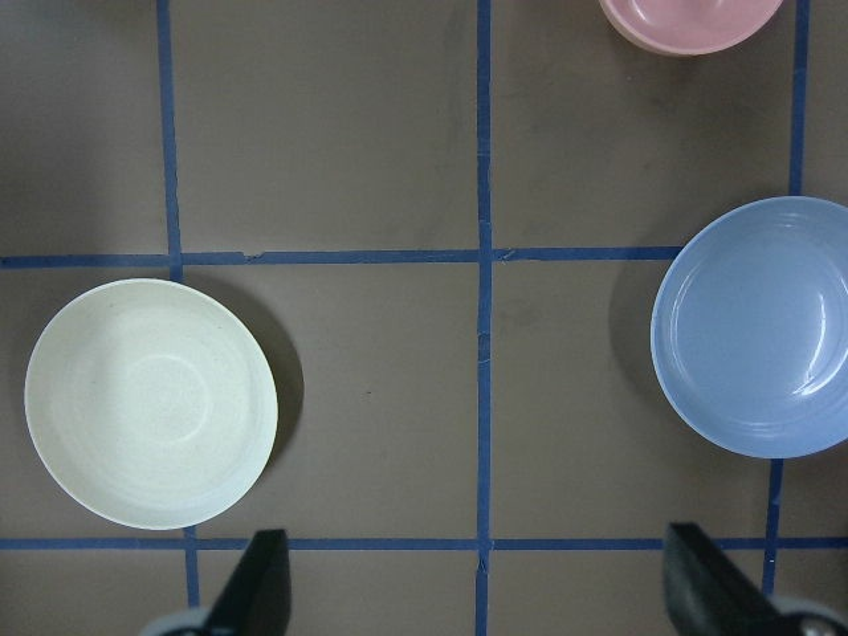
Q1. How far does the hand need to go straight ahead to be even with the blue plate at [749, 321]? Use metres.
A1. 0.326

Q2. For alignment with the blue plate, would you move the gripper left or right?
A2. right

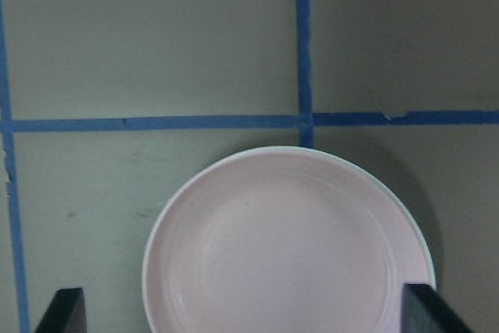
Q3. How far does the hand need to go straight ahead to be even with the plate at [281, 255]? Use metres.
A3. 0.228

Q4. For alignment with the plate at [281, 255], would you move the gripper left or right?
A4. right

